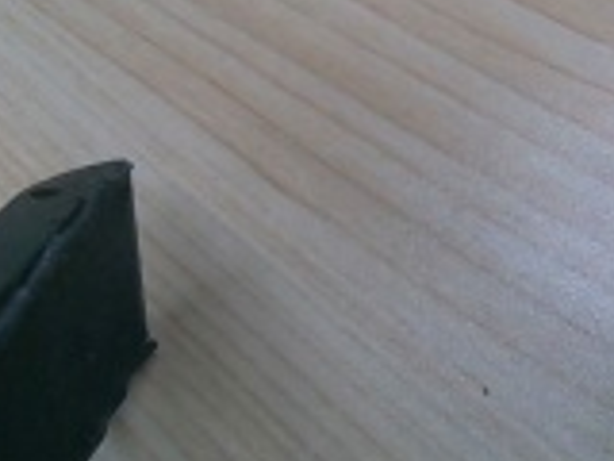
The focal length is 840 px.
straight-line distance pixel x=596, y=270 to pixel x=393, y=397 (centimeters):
3.0
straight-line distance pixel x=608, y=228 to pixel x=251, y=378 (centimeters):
4.9
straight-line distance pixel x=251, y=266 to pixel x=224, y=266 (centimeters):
0.3
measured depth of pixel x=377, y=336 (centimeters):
10.3
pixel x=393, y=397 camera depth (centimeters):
10.0
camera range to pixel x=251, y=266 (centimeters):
10.8
